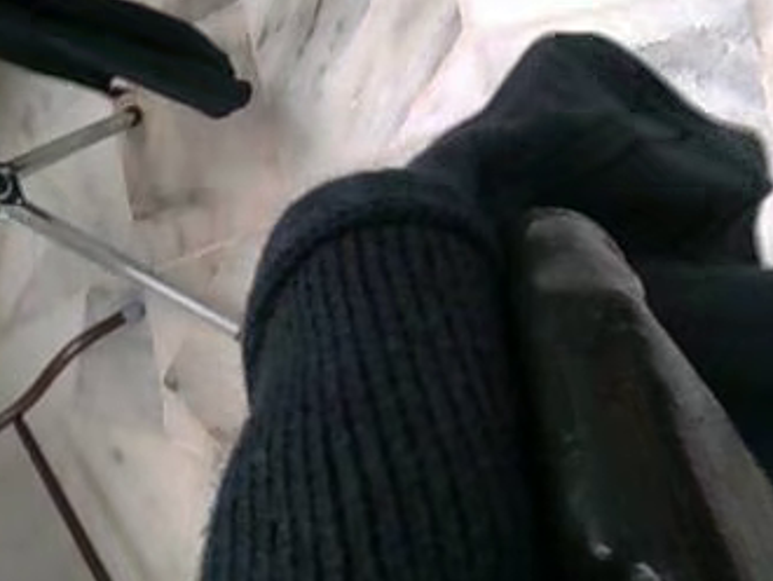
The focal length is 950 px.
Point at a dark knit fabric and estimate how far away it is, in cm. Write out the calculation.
Pixel: (418, 521)
Edges: (217, 508), (531, 519)
Apparent span = sqrt((531 - 217)^2 + (519 - 508)^2) = 314 px
True span: about 2.1 cm
Distance = focal length * true span / apparent span = 950 * 2.1 / 314 = 6.4 cm
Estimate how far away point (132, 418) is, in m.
1.269
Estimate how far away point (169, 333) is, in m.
1.240
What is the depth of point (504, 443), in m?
0.064
